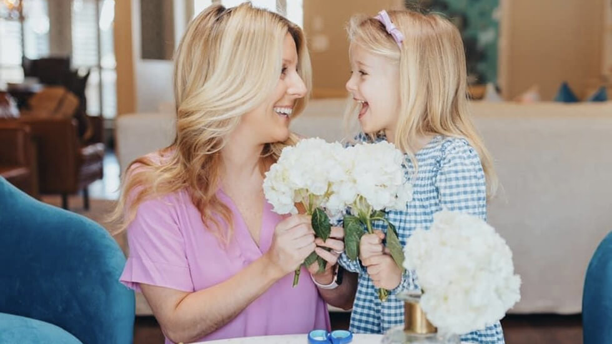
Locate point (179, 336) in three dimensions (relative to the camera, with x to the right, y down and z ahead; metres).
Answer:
(-0.26, 0.34, 1.41)

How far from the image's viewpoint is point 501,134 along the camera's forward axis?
3086 millimetres

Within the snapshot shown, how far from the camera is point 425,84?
5.29 ft

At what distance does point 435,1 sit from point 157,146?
607cm

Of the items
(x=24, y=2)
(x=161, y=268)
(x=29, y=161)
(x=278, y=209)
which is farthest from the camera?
(x=24, y=2)

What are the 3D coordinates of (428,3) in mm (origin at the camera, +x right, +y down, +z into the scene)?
(1499, -2055, 8414)

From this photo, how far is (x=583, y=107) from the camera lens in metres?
3.51

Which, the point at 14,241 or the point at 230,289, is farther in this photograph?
the point at 14,241

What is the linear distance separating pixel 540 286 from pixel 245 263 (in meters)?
2.17

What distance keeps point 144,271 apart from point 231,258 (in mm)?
188

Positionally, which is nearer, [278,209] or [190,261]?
[278,209]

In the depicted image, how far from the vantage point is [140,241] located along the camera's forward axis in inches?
56.5

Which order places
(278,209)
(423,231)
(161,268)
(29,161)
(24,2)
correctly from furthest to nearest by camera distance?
(24,2) > (29,161) > (161,268) > (278,209) > (423,231)

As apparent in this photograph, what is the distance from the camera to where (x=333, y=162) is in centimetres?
111

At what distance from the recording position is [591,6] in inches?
311

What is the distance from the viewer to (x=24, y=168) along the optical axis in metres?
4.83

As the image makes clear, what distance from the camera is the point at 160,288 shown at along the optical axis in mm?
1405

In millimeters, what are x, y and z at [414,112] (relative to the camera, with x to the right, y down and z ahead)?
(253, -137, 1602)

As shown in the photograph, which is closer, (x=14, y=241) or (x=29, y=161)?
(x=14, y=241)

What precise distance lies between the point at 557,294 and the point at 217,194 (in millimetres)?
2267

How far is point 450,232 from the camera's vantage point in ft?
2.72

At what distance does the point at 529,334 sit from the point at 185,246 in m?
2.17

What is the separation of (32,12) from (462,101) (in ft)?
35.2
